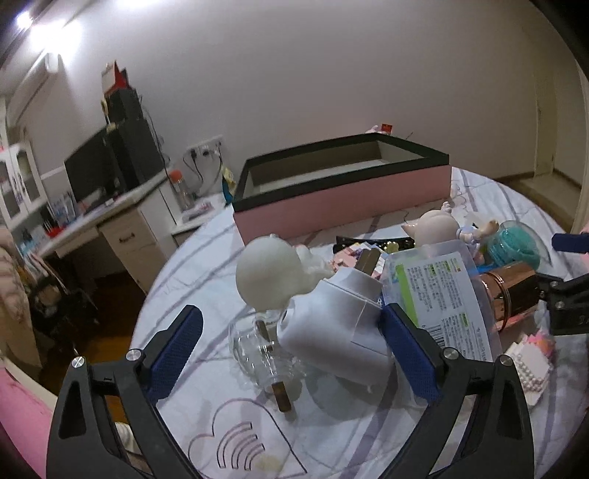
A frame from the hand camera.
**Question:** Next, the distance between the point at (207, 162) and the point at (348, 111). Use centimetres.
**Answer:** 93.2cm

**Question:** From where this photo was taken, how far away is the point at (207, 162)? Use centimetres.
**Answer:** It's roughly 127.4cm from the lens.

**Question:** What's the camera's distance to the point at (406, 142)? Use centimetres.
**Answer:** That's 31.6cm.

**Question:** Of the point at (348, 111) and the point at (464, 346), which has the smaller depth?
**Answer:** the point at (464, 346)

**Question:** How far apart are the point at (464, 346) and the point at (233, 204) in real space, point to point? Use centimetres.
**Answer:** Looks like 23.1cm.

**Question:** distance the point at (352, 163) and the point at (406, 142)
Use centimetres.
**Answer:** It's about 12.9cm.

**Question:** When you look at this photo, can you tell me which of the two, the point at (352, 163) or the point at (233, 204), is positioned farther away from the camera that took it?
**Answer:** The point at (352, 163), by depth.

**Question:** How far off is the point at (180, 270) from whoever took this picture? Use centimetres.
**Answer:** Around 24.6cm.

